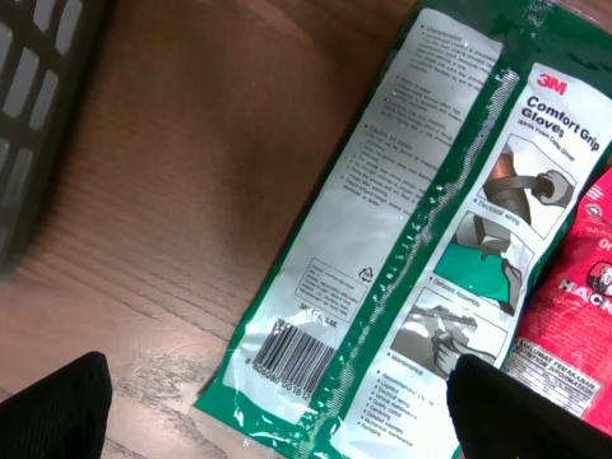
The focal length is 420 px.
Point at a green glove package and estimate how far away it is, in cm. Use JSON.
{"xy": [510, 89], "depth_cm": 22.7}
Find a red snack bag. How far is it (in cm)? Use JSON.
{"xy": [596, 357], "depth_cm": 21.0}
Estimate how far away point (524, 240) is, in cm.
22.3
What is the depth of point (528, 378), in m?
0.216
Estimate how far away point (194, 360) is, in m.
0.235
